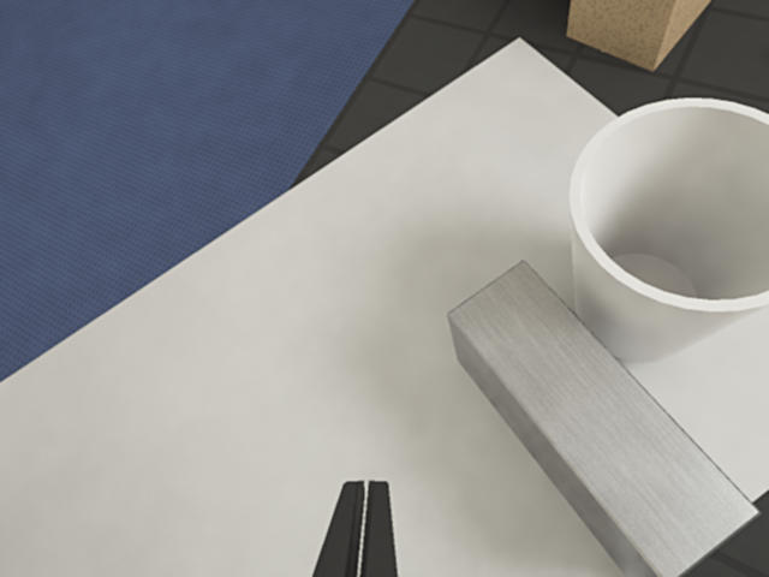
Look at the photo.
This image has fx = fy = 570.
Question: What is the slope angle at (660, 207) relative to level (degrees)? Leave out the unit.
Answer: 82

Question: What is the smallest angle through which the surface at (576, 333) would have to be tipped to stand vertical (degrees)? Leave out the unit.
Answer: 90

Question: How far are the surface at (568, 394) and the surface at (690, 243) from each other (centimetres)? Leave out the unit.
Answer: 9.1

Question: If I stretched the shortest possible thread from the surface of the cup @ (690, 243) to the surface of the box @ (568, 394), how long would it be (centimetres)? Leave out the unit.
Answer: 0.9

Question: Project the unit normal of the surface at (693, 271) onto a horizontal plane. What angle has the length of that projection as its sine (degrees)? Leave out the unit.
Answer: 82

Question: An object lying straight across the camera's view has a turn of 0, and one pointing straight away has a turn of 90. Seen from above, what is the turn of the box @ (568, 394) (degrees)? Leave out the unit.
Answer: 56

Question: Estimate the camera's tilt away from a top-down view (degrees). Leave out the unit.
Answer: 26

